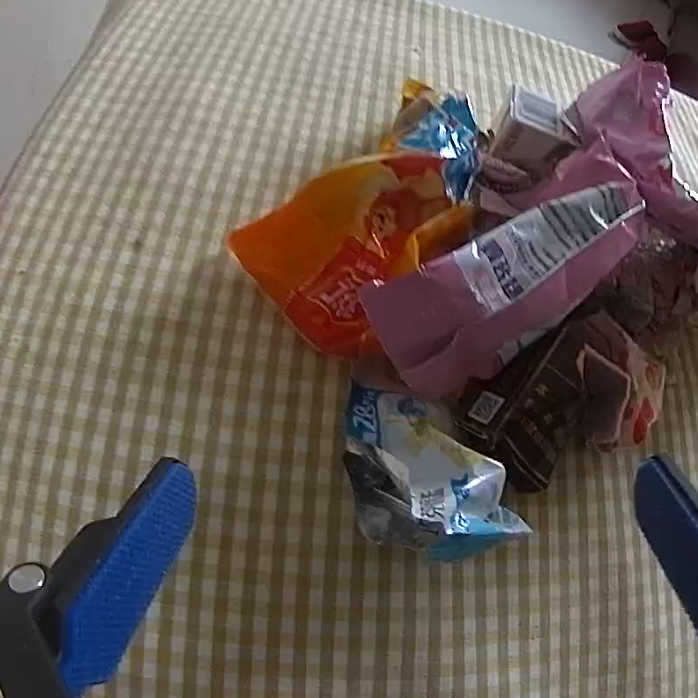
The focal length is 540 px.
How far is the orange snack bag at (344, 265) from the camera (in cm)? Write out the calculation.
Real size ≈ 8.8 cm
Edge pixels: (278, 310), (448, 195)
Size in pixels = √((448 − 278)² + (310 − 195)²) = 205 px
Depth = focal length × real size ÷ size in pixels = 540 × 8.8 ÷ 205 = 23.2 cm
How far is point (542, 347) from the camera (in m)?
0.210
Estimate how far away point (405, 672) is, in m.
0.176
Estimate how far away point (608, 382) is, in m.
0.219
